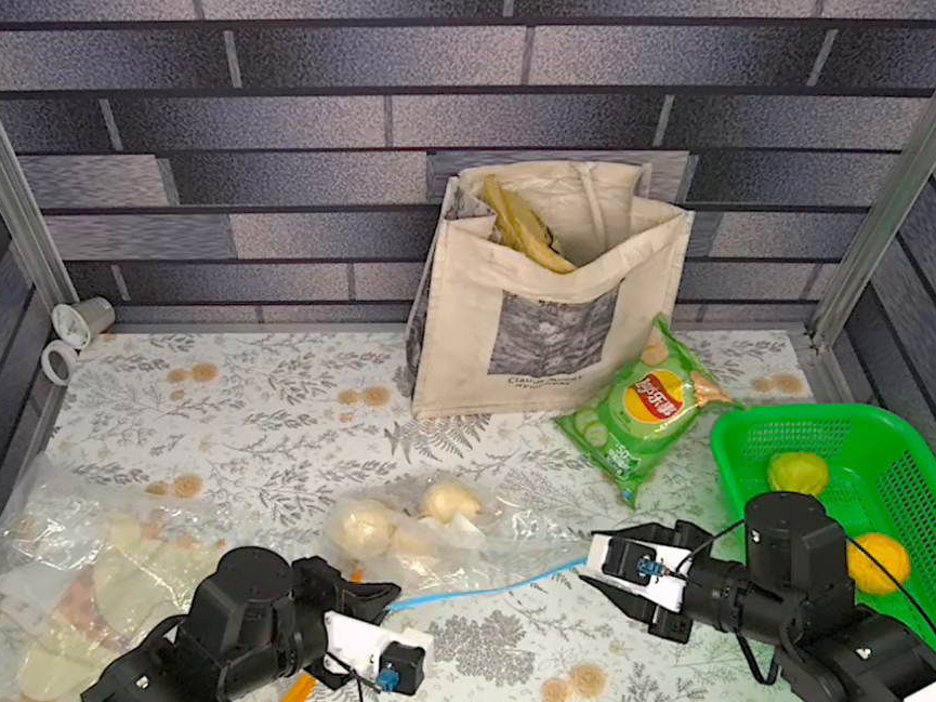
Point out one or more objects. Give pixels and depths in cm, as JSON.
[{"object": "beige canvas tote bag", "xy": [531, 287], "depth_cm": 91.1}, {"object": "green chips bag", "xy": [624, 431], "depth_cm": 101.4}, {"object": "yellow snack packet in tote", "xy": [518, 223], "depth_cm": 96.9}]
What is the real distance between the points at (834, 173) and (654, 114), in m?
0.279
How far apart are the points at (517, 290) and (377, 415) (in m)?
0.309
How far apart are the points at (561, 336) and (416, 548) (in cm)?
31.7
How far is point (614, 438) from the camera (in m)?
1.016
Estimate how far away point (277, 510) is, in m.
1.027
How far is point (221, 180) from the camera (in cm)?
107.7
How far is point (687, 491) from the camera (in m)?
1.051
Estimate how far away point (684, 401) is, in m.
0.974
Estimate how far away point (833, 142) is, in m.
1.035
